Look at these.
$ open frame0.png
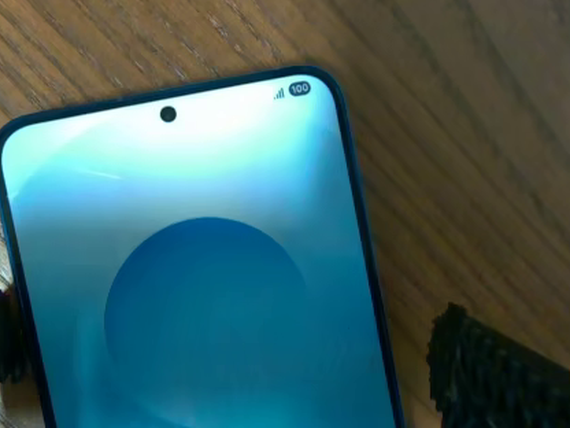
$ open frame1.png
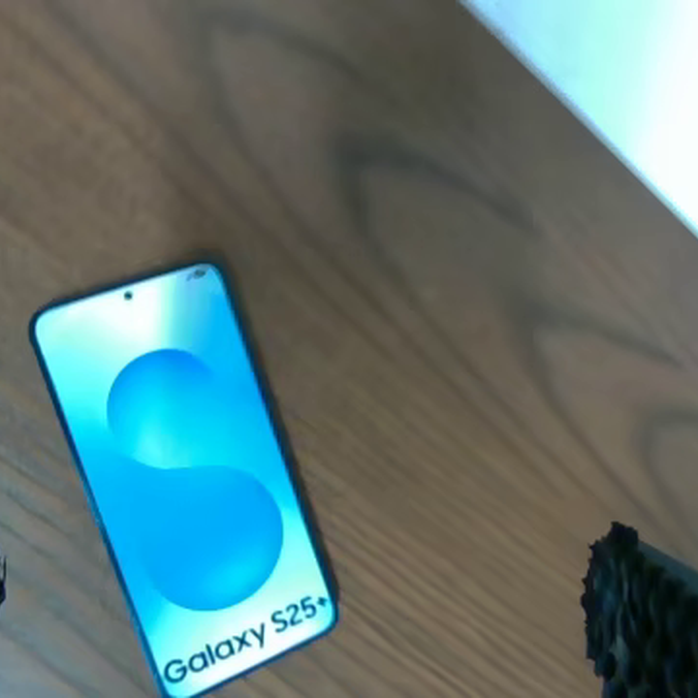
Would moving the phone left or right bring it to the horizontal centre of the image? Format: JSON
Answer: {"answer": "right"}
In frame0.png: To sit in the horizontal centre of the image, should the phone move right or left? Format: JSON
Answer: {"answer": "right"}
